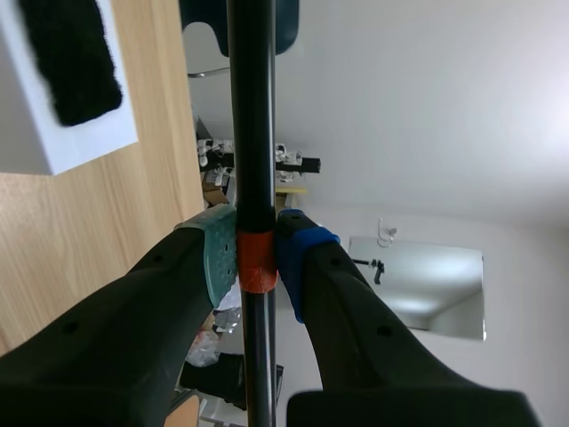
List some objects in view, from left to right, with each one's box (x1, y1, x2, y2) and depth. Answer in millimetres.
white box: [0, 0, 138, 174]; 257 mm
clear plastic bag: [186, 330, 220, 367]; 2007 mm
cardboard box: [204, 189, 228, 205]; 2340 mm
clear plastic bag: [214, 307, 241, 334]; 2145 mm

